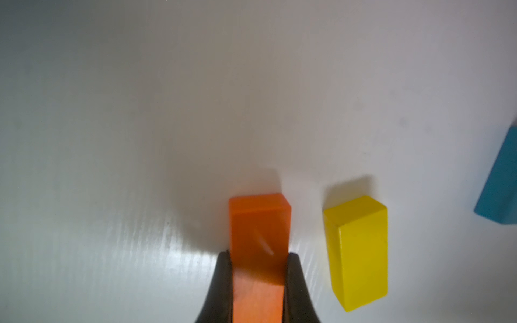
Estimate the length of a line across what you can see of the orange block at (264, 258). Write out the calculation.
Real size ≈ 2.6 cm
Opposite edges: (231, 258), (286, 258)
Apparent size = 286 - 231 = 55 px
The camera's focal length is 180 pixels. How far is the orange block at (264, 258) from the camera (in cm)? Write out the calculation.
Depth = focal length · real size / apparent size = 180 · 2.6 / 55 = 8.5 cm
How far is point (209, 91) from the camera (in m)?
0.07
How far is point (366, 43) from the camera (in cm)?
7.9
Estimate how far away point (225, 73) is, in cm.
7.3
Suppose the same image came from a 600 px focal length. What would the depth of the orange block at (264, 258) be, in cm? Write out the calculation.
Depth = focal length · real size / apparent size = 600 · 2.6 / 55 = 28.4 cm
